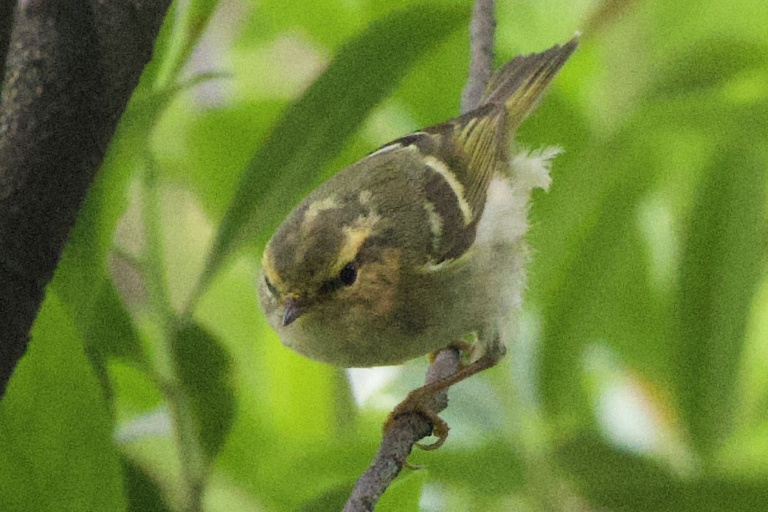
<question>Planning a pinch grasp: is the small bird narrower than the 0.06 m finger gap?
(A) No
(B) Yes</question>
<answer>B</answer>
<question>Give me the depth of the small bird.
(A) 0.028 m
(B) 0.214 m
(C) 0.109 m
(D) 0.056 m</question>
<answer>B</answer>
